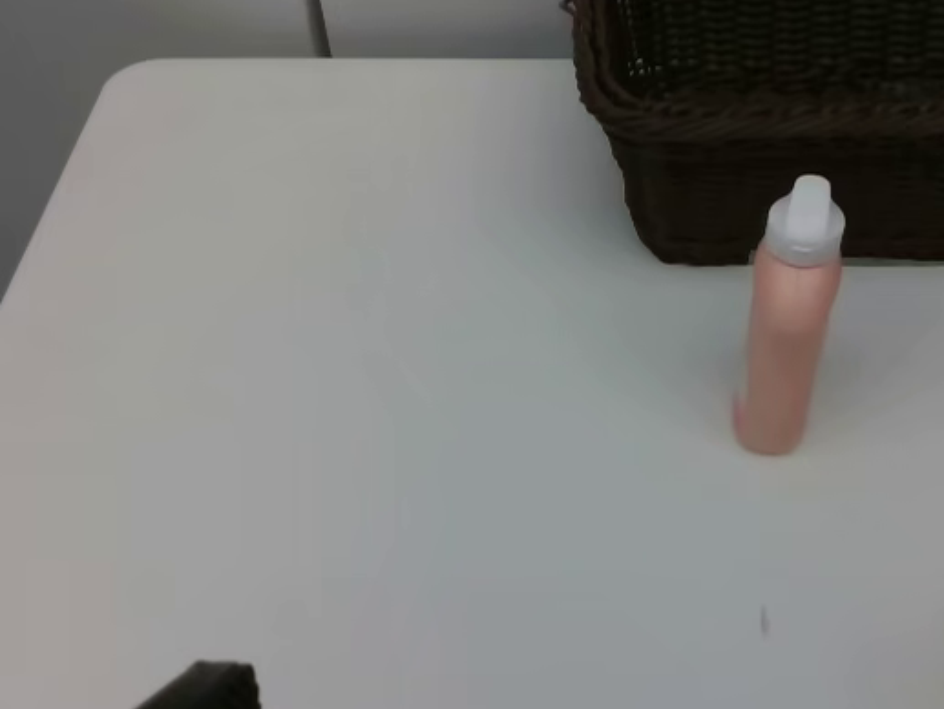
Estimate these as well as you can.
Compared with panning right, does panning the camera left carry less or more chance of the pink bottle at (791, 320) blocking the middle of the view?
Less
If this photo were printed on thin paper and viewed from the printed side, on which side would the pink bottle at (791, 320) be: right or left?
Right
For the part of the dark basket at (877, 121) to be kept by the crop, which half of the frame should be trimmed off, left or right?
Left
